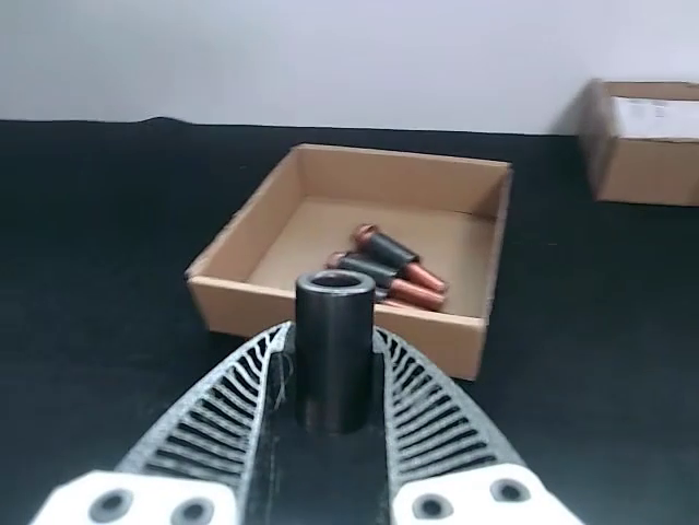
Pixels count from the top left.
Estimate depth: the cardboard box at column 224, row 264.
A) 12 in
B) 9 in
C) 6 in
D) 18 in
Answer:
A
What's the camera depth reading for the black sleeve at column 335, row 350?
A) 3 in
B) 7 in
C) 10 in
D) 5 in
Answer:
D
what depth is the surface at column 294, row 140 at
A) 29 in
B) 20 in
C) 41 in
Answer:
B
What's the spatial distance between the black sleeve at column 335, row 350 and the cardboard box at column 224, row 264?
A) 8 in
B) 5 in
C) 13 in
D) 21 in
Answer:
A
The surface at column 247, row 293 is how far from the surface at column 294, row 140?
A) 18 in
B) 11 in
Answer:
B
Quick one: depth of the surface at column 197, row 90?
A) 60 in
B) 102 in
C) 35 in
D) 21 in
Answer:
D
